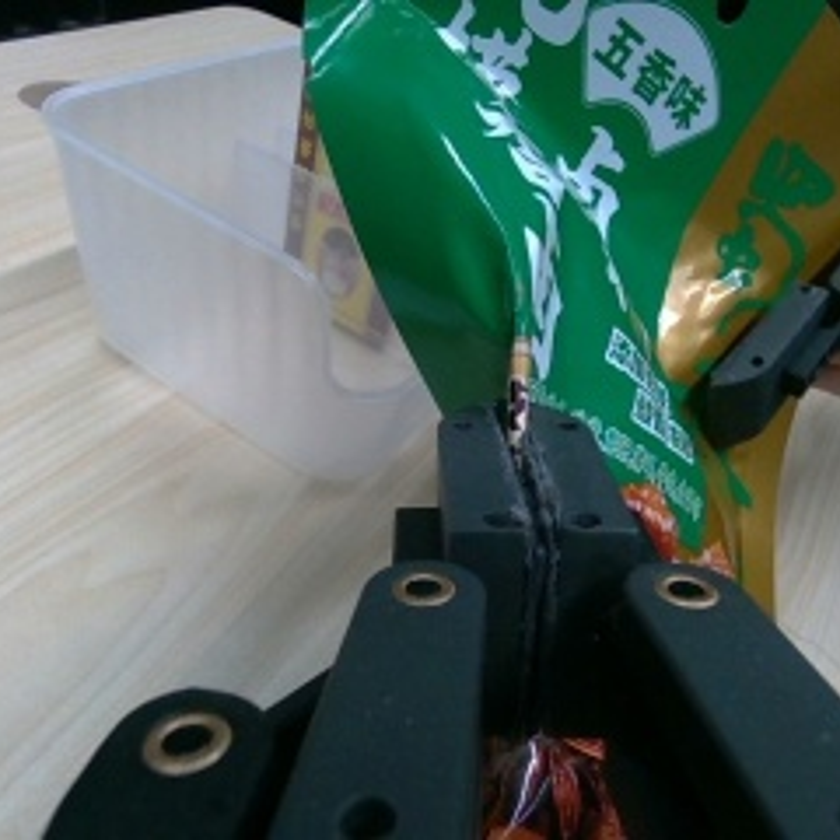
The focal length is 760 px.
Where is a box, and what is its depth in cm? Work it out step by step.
Location: (176, 134)
Edge pixels: (154, 70), (306, 469)
Apparent span = √((306 − 154)² + (469 − 70)²) = 427 px
Actual span ≈ 15.5 cm
Depth = focal length × actual span / apparent span = 760 × 15.5 / 427 = 27.6 cm
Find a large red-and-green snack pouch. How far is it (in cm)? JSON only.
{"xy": [617, 162], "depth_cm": 16.6}
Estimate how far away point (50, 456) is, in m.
0.252
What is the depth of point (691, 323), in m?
0.183
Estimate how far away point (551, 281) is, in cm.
13.7
